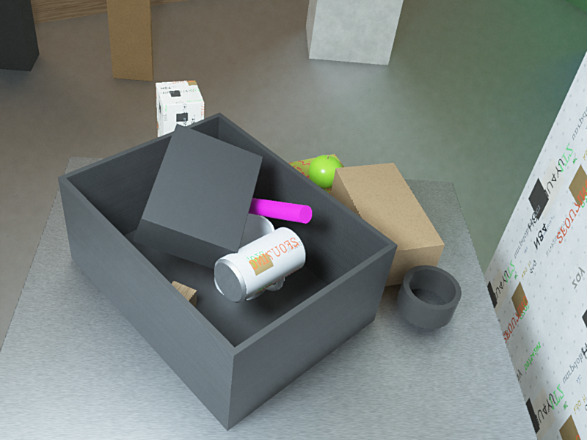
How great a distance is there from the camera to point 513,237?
1398 millimetres

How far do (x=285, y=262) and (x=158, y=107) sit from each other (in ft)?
1.306

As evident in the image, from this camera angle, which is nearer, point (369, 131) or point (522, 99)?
point (369, 131)

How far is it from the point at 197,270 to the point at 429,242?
382 mm

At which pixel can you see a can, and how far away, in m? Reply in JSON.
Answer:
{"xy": [260, 265], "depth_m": 0.879}

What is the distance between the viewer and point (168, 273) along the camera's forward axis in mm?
1057

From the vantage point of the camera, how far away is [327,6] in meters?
3.013

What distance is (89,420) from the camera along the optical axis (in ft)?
2.816

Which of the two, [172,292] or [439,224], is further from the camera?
[439,224]

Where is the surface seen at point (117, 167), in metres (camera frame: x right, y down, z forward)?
(-0.273, -0.081, 1.007)

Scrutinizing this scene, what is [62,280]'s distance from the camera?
3.366ft

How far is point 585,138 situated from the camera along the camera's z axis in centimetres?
113.3

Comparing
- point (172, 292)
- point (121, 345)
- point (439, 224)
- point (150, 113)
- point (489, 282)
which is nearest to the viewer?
point (172, 292)

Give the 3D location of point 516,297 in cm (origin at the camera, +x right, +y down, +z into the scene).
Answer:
(46.7, 16.2, 136.3)

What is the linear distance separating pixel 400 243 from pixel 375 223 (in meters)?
0.057

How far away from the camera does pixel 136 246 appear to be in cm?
109.3

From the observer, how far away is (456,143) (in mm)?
2799

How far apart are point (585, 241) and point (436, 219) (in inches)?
10.27
